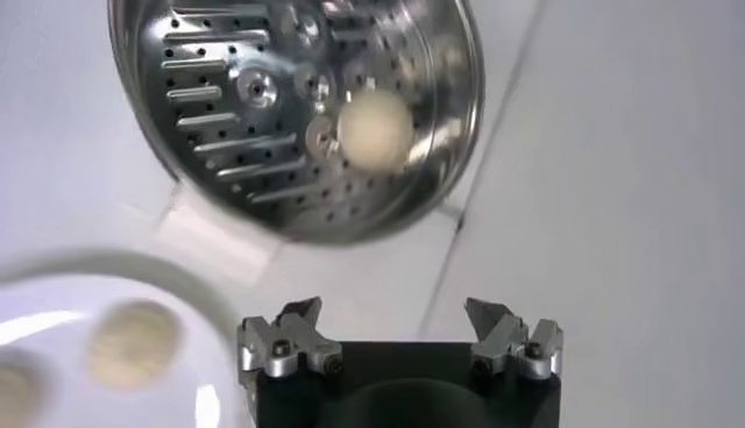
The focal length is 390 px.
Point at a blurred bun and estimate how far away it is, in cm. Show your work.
Pixel: (134, 341)
Endpoints: (134, 302), (134, 389)
Apparent span = 389 − 302 = 87 px
True span ≈ 9.3 cm
Distance from the camera = focal length × true span ÷ apparent span = 390 × 9.3 ÷ 87 = 41.7 cm
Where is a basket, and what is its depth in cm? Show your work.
Pixel: (234, 106)
Endpoints: (139, 122), (480, 122)
Apparent span = 480 − 139 = 341 px
True span ≈ 27.4 cm
Distance from the camera = focal length × true span ÷ apparent span = 390 × 27.4 ÷ 341 = 31.3 cm
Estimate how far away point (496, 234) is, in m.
0.636
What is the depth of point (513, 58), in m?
0.681
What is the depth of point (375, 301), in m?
0.557
